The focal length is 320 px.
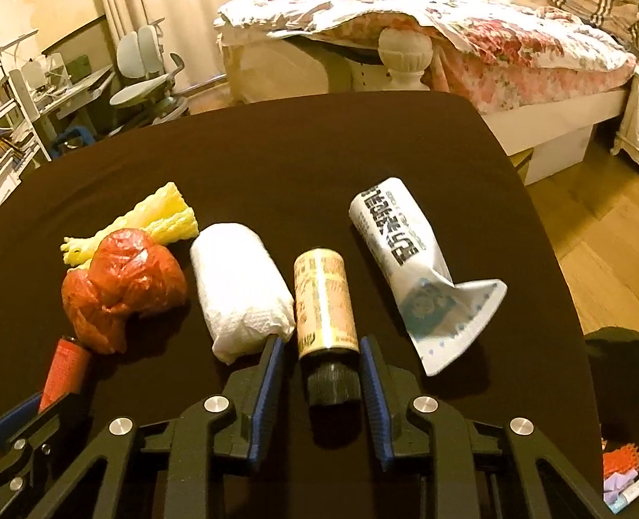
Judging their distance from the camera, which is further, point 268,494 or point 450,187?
point 450,187

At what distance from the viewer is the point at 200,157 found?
0.268 m

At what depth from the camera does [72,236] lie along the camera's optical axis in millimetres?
230

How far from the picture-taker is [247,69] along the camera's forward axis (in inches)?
57.92

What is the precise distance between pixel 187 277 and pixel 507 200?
19.8 centimetres

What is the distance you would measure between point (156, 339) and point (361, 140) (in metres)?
0.202

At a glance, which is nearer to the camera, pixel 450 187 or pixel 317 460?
pixel 317 460

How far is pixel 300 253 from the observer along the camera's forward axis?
17.1cm

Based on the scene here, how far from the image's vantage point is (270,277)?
12.8 cm

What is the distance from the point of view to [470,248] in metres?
0.155

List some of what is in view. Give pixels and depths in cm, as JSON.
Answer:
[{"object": "crumpled white tube", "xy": [408, 255], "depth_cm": 12.7}, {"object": "tan bottle", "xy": [325, 307], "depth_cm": 11.9}, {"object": "bed", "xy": [452, 34], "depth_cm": 40.7}, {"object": "white paper wad", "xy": [242, 291], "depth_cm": 11.8}, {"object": "red plastic bag", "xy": [122, 289], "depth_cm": 13.2}]

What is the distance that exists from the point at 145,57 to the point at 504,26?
2191 millimetres

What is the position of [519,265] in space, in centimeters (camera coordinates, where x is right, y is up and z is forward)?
(10.3, -0.3, 14.2)

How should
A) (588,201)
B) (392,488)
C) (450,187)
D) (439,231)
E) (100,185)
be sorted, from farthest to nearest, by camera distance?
1. (588,201)
2. (100,185)
3. (450,187)
4. (439,231)
5. (392,488)

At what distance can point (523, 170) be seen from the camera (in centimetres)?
86.9

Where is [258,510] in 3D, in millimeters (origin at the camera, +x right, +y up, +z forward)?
(-23, -93, 90)

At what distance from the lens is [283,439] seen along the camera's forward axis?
10.9cm

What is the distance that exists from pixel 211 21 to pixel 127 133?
2.406 metres
